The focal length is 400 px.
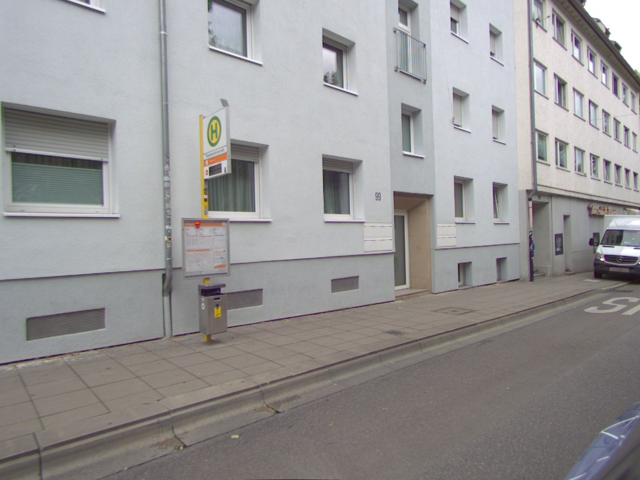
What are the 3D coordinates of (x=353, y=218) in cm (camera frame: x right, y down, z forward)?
(82, -50, 979)

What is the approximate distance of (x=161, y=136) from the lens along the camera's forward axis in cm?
615

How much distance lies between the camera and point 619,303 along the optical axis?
1084 cm

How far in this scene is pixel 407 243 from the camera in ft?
39.1

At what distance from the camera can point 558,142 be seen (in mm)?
18552

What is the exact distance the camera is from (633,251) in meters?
16.7

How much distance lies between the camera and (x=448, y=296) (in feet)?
36.3

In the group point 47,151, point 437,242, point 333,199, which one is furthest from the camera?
point 437,242

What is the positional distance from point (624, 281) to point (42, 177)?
19210 millimetres

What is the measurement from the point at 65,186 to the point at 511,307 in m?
9.13

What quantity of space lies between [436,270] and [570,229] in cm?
1168

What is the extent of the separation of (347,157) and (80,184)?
5.64 metres

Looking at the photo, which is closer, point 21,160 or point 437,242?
point 21,160

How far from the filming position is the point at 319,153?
854 cm

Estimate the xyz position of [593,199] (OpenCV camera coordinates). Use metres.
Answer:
(14.31, -2.08, 21.84)

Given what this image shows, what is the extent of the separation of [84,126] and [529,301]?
10420mm

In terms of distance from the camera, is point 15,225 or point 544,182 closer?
point 15,225

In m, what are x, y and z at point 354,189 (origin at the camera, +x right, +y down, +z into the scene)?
(0.83, -1.18, 9.76)

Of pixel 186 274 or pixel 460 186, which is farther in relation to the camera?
pixel 460 186

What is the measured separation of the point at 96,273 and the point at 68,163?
1.70m

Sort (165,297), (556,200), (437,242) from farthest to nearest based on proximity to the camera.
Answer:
(556,200) > (437,242) > (165,297)

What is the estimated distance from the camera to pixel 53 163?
5539 mm

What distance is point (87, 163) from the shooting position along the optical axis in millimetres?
5918
